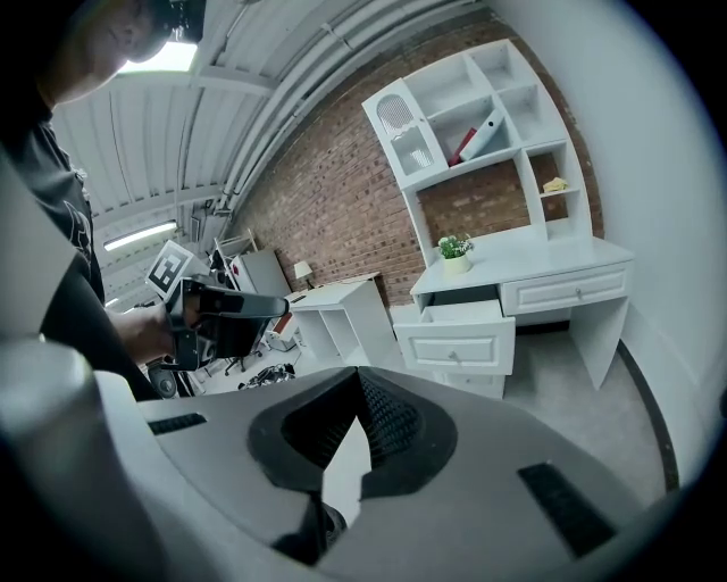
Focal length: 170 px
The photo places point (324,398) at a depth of 8 centimetres.
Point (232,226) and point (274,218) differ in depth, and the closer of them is point (274,218).
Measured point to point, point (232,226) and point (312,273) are 260 centimetres apart.
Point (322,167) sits 149 centimetres from the camera.
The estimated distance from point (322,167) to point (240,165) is 110 centimetres.
